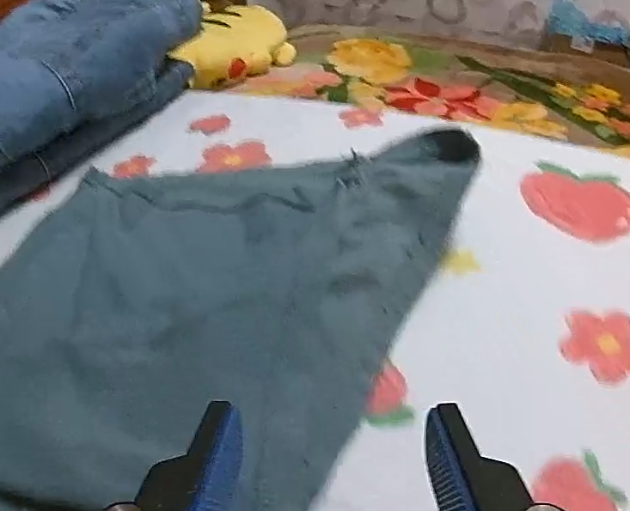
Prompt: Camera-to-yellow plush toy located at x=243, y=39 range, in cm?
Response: about 110.0cm

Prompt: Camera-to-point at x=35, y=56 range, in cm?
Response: about 35.9cm

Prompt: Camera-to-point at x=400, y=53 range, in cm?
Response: about 126.2cm

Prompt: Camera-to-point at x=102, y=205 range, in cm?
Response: about 31.8cm

